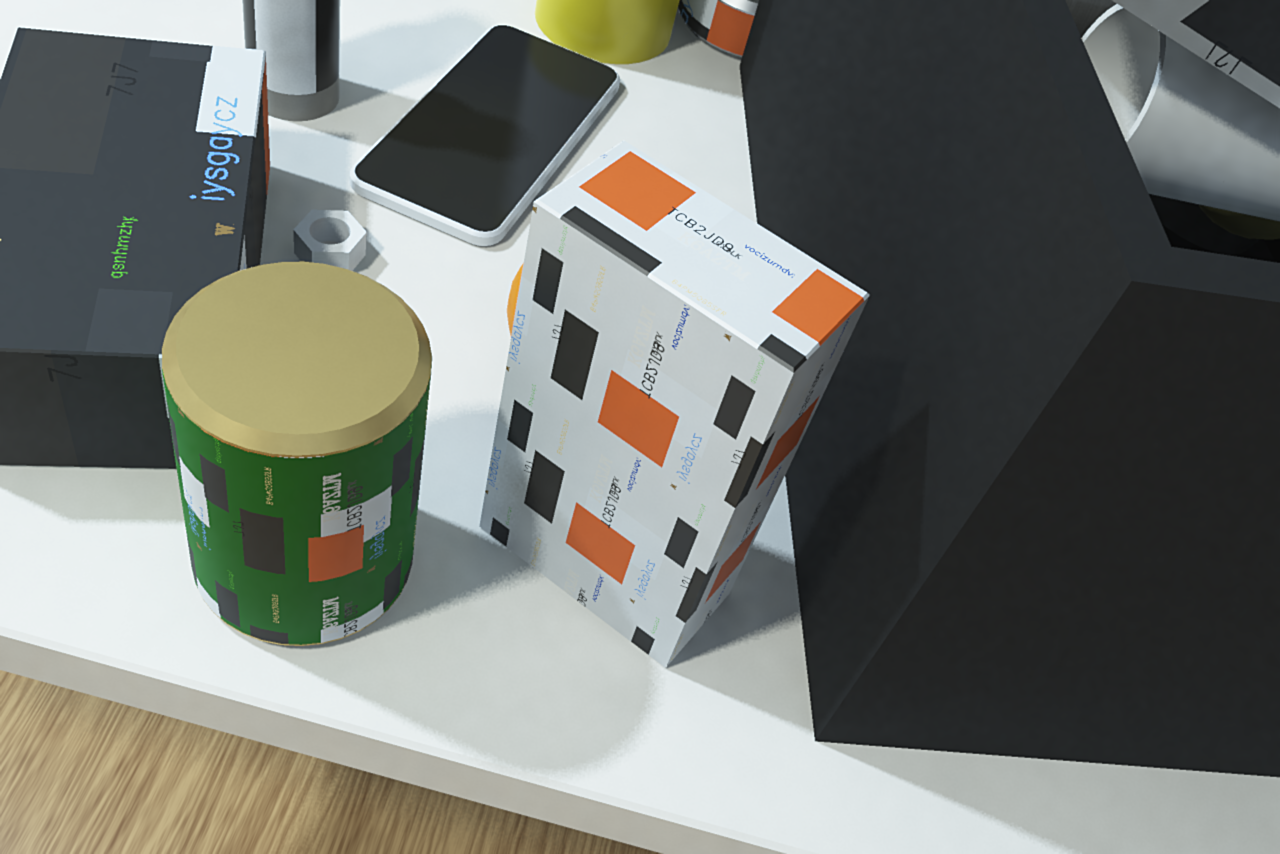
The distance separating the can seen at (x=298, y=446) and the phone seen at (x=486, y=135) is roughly 0.295 m.
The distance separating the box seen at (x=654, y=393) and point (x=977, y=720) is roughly 0.166 m.
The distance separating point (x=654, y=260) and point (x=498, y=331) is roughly 0.199 m.
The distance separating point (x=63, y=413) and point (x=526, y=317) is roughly 0.168 m.
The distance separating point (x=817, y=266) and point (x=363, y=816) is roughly 0.895 m.
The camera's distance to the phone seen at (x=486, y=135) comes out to 0.583 m.
